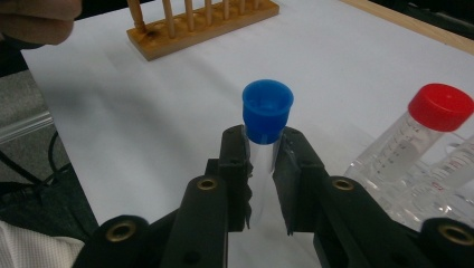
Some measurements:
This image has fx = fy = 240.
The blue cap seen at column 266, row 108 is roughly 1.3 centimetres across.
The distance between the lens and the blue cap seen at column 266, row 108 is 6.9 centimetres.
